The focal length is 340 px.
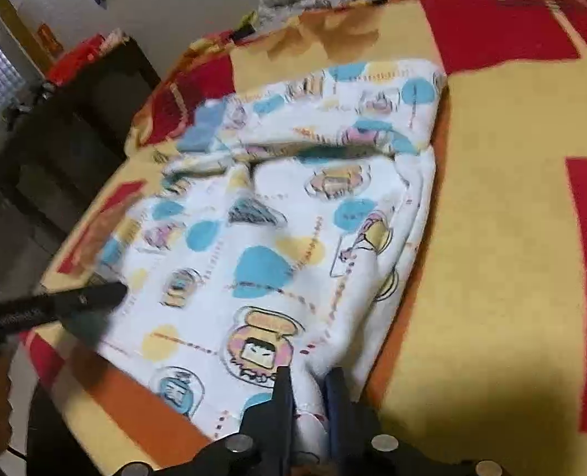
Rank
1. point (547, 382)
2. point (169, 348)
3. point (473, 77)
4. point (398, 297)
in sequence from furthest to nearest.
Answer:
point (473, 77) > point (169, 348) > point (398, 297) > point (547, 382)

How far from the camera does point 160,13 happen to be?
4.449 feet

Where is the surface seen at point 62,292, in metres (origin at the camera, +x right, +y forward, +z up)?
(-0.153, 0.185, -0.030)

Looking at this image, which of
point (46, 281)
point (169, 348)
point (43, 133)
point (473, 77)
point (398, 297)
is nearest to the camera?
point (398, 297)

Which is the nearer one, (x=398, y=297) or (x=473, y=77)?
(x=398, y=297)

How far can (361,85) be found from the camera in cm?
24.7

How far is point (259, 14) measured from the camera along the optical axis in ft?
3.125

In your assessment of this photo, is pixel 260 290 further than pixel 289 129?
No

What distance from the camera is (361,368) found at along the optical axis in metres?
0.131

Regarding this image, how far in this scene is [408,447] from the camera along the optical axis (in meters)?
0.069

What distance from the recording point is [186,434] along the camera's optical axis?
0.145 meters

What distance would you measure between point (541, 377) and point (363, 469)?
86 millimetres

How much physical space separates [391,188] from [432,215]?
28 mm

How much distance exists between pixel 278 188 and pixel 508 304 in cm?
16.1

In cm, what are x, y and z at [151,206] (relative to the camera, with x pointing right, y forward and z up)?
(-12.5, 28.0, 3.1)

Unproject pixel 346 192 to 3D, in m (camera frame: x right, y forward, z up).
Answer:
(0.031, 0.200, 0.027)

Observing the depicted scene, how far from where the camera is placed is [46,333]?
286mm

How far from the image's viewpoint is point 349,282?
0.146m

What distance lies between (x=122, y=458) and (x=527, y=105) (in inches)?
13.86

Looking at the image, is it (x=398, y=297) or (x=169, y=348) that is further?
(x=169, y=348)

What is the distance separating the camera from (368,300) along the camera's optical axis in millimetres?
141

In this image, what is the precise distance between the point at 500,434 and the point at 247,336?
116 millimetres

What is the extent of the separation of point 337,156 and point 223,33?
4.450 ft
